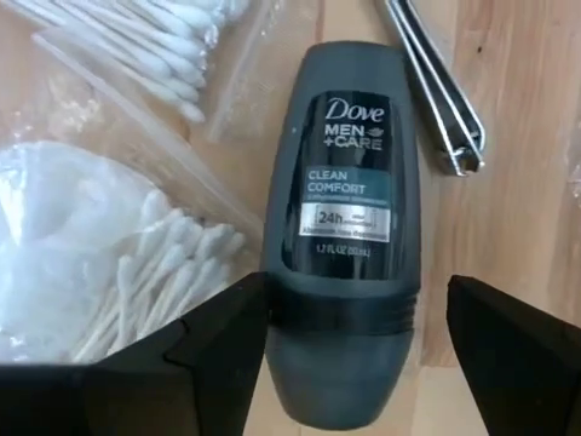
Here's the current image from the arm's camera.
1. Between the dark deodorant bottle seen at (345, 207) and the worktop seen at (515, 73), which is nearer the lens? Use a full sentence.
Of the worktop seen at (515, 73) and the dark deodorant bottle seen at (345, 207), the shallower in depth is the dark deodorant bottle.
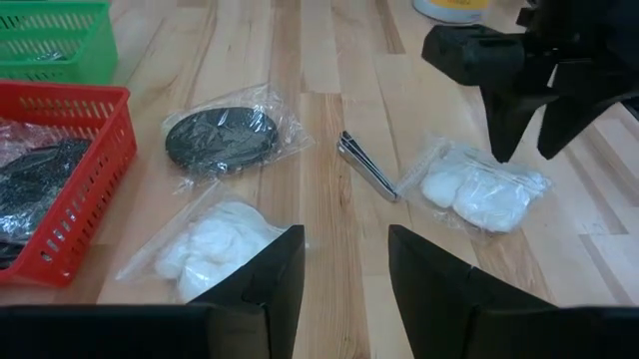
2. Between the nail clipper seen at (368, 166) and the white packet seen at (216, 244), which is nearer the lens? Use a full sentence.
Of the white packet seen at (216, 244) and the nail clipper seen at (368, 166), the shallower in depth is the white packet.
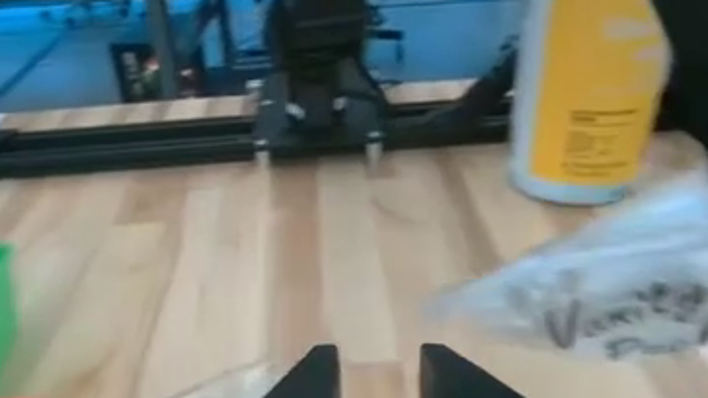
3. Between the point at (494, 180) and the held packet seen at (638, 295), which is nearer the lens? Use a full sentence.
Of the held packet seen at (638, 295) and the point at (494, 180), the shallower in depth is the held packet seen at (638, 295).
